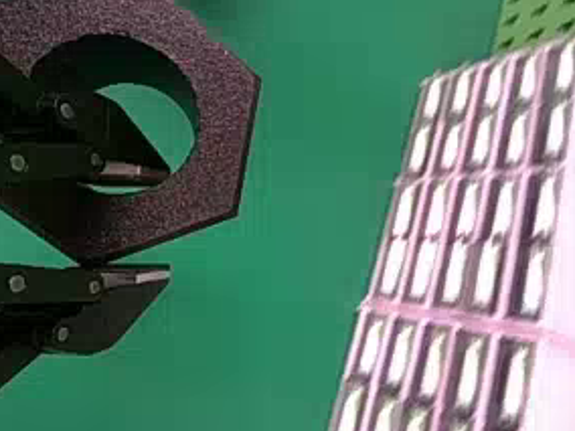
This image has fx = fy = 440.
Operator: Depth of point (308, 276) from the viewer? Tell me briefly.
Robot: Around 488 millimeters.
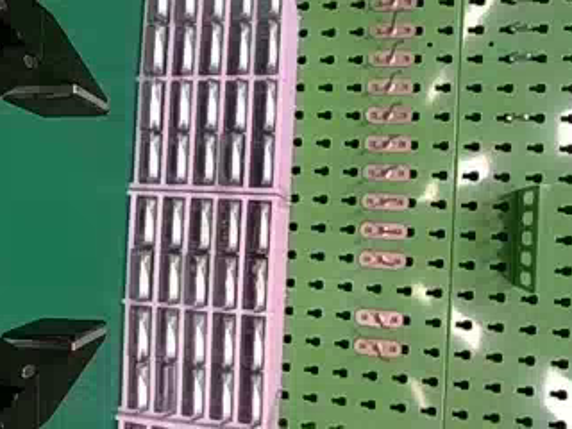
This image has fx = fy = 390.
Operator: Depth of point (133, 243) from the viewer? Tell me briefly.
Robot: Around 559 millimeters.
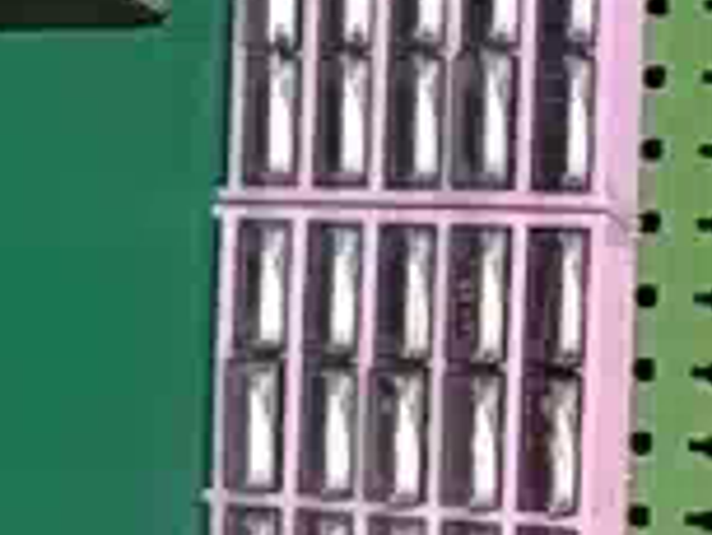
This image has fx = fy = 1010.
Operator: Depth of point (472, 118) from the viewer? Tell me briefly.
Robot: Around 551 millimeters.
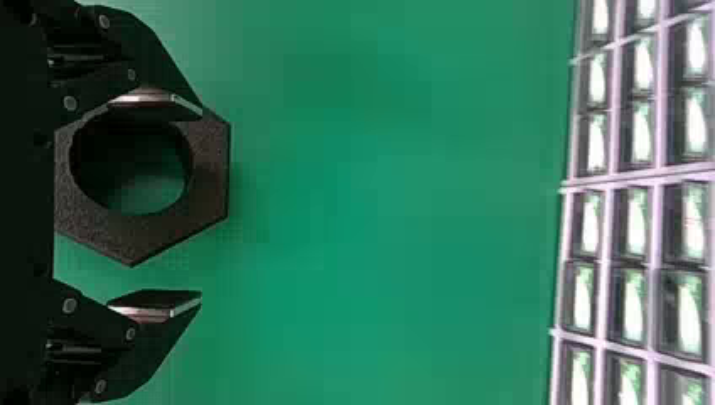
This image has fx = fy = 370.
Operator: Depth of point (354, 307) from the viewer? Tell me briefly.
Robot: Around 308 millimeters.
